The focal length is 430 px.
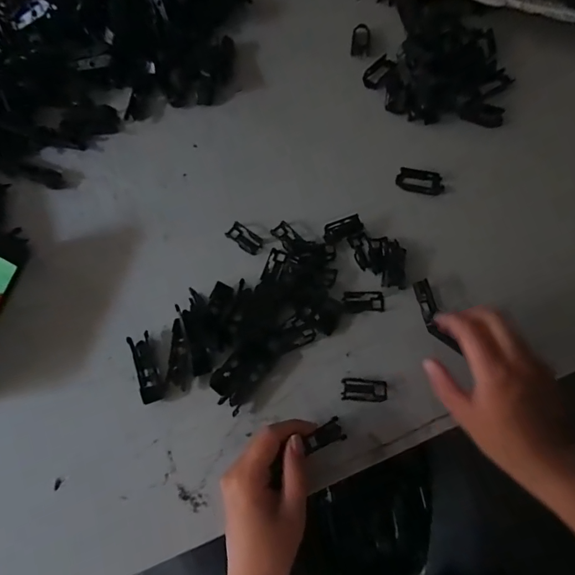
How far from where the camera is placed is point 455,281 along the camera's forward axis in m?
0.417

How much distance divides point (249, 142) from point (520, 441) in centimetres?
40.5

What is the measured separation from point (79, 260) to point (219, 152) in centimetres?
19.7

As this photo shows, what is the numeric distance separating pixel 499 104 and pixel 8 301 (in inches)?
22.50

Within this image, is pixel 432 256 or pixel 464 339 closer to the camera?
pixel 464 339

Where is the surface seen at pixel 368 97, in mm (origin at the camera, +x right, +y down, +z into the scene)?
(97, -228, 512)

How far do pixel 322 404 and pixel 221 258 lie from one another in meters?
0.180

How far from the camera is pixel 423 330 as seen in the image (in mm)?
403

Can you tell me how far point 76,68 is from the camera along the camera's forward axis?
1.698 feet

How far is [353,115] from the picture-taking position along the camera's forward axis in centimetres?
50.2

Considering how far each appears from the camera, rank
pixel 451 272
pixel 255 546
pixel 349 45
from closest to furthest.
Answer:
pixel 255 546, pixel 451 272, pixel 349 45

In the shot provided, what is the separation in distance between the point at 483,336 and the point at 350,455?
0.498 feet

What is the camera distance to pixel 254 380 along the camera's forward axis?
39.7cm

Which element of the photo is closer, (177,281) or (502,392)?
(502,392)

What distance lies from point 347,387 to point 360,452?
0.186ft

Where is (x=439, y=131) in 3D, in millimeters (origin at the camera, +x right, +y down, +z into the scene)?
(176, -181, 493)

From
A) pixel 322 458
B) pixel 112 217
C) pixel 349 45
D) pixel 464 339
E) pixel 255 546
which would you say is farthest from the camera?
pixel 349 45

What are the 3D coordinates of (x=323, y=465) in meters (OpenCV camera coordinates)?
(0.031, 0.151, 0.362)

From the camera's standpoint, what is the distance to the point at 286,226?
45.4 cm

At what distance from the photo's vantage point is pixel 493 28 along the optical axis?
52.8 centimetres

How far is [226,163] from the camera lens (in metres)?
0.493

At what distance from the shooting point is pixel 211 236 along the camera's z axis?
1.503 feet
